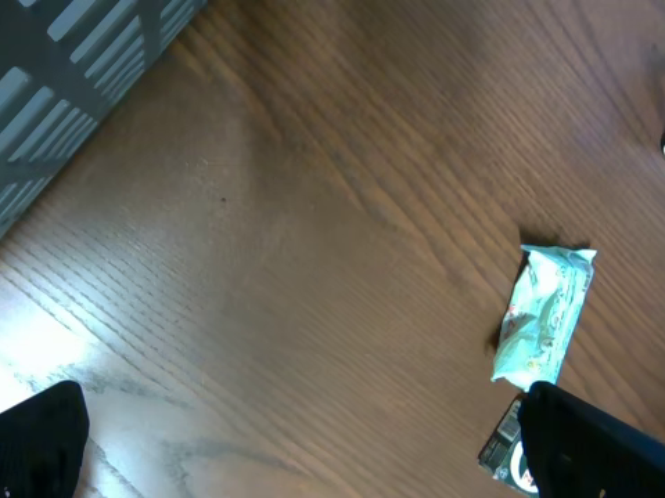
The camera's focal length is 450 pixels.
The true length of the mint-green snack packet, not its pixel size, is 11.0 cm.
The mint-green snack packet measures 5.0 cm across.
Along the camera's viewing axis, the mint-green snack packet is 33.2 cm out.
